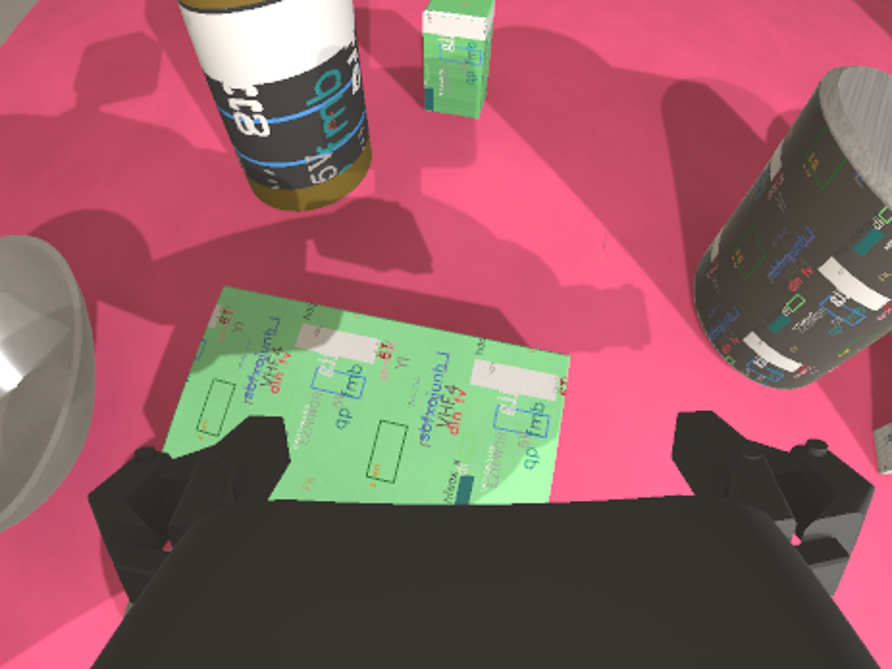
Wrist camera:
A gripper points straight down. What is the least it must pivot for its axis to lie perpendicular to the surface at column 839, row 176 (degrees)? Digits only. 90
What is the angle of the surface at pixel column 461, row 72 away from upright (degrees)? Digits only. 0
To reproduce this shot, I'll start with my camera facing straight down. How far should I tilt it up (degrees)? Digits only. 25
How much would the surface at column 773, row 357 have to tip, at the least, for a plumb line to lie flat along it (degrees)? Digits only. 0
